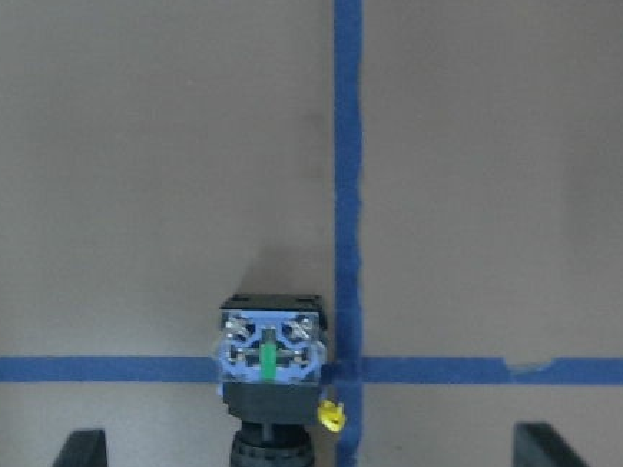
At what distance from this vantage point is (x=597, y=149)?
23.0 centimetres

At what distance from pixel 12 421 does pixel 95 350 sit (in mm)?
45

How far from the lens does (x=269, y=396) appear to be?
0.213 meters

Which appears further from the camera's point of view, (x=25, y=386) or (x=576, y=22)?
(x=25, y=386)

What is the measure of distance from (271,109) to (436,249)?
0.075m

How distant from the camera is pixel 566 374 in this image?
0.240m

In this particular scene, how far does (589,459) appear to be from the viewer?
0.243 m

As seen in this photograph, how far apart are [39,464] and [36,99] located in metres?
0.139

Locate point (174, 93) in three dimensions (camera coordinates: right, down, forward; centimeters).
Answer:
(-4.9, -5.0, 23.2)

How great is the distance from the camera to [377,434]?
245 millimetres

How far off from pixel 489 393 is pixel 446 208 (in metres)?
0.067

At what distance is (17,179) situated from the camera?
0.779ft

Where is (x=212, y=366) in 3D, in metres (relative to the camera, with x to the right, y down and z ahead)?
(-0.036, 0.049, 0.244)

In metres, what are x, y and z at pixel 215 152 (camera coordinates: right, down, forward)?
(-0.034, -0.029, 0.234)

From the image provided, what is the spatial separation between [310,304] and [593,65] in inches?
4.83

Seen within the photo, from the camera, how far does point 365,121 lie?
0.757ft

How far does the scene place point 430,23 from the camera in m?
0.226

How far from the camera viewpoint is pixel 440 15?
225 millimetres

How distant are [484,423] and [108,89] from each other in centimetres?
17.9

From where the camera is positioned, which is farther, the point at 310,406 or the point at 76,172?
the point at 76,172
